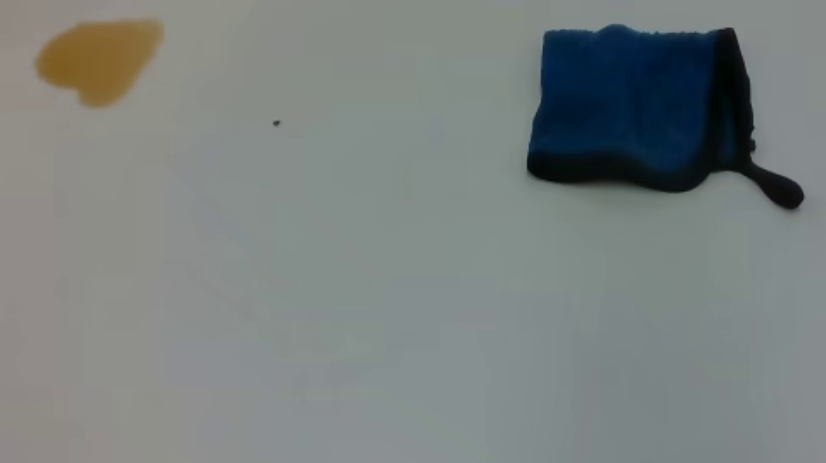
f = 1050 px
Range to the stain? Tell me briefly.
Roughly 62.1cm from the viewpoint.
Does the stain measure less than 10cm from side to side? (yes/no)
yes
